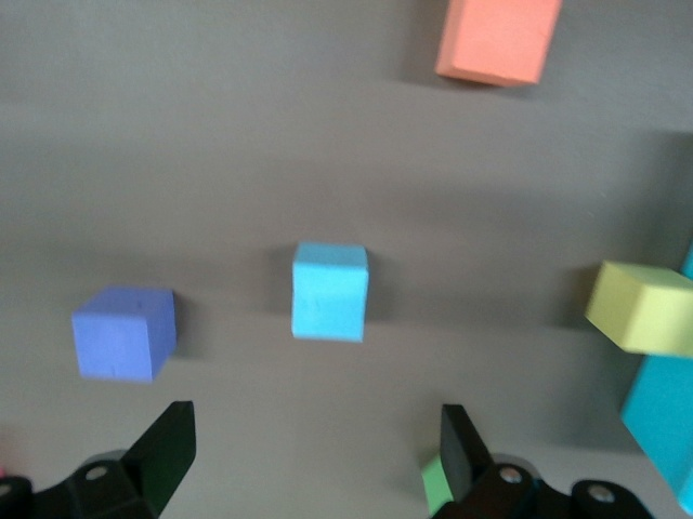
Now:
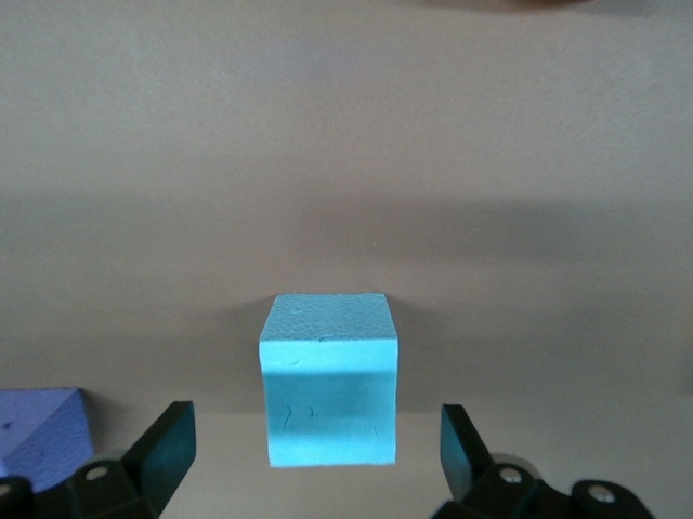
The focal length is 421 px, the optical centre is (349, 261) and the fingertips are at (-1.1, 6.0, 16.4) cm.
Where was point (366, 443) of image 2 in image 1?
[346, 327]
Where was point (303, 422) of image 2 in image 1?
[312, 310]
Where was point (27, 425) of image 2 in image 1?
[150, 306]
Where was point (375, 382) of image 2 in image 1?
[353, 293]
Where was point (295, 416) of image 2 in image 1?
[308, 306]
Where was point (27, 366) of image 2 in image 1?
[142, 274]
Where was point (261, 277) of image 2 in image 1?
[291, 229]
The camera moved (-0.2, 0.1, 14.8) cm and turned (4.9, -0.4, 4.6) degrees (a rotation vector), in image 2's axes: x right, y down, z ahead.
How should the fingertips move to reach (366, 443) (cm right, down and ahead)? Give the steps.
Match in image 1: (346, 327)
Lens distortion: small
With the camera's turn undone = (346, 327) rotated by (-4.9, 0.4, -4.6) degrees = (356, 364)
Shift in y = 364 - 443 = -79 px
Pixels from centre = 364 - 261 = 103 px
Depth = (focal length · move down - pixels from centre · move ahead) / shift = (421 · 0.1 - 103 · 14.8) / (-79) = (42.1 - 1524.4) / (-79) = -1482.3 / (-79) = 18.8 cm
Right of the camera = (x - centre x) · depth / focal length = (366 - 349) · 18.8 / 421 = 0.8 cm
Down from the camera = (y - centre y) · depth / focal length = (443 - 261) · 18.8 / 421 = 8.1 cm
Offset = (right, down, depth) - fingertips = (0.8, 8.1, 18.8) - (-1.1, 6.0, 16.4) = (1.9, 2.1, 2.4) cm
Between the fingers? no
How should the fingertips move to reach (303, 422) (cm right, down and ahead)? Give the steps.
Match in image 1: (312, 310)
Lens distortion: small
With the camera's turn undone = (312, 310) rotated by (-4.9, 0.4, -4.6) degrees = (320, 350)
Shift in y = 350 - 422 = -72 px
Pixels from centre = 350 - 261 = 89 px
Depth = (focal length · move down - pixels from centre · move ahead) / shift = (421 · 0.1 - 89 · 14.8) / (-72) = (42.1 - 1317.2) / (-72) = -1275.1 / (-72) = 17.7 cm
Right of the camera = (x - centre x) · depth / focal length = (303 - 349) · 17.7 / 421 = -1.9 cm
Down from the camera = (y - centre y) · depth / focal length = (422 - 261) · 17.7 / 421 = 6.8 cm
Offset = (right, down, depth) - fingertips = (-1.9, 6.8, 17.7) - (-1.1, 6.0, 16.4) = (-0.8, 0.8, 1.3) cm
Between the fingers? maybe
